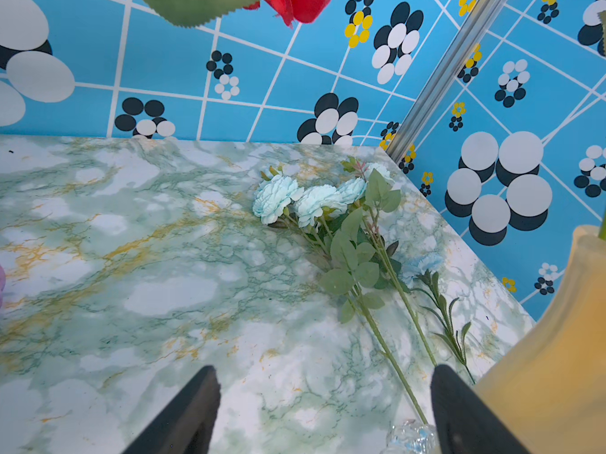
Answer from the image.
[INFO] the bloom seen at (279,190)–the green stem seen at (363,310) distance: 18.4 centimeters
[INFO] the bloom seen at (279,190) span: 7.0 centimeters
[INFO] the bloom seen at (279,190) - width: 4.3 centimeters
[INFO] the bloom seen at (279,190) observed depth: 41.2 centimeters
